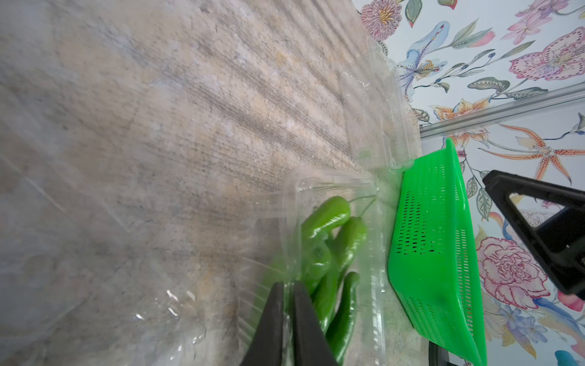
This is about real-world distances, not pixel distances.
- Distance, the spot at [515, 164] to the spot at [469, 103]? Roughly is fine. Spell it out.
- twenty centimetres
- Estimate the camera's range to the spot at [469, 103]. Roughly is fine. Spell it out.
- sixty-two centimetres
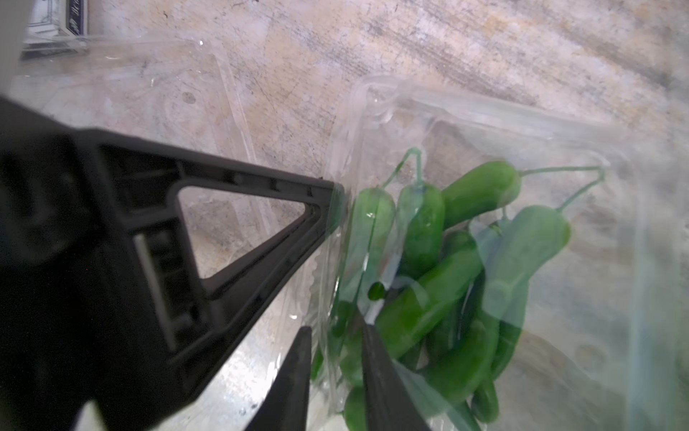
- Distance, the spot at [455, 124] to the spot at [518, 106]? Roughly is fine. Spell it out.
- five centimetres
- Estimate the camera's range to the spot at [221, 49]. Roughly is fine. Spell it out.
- eighteen centimetres
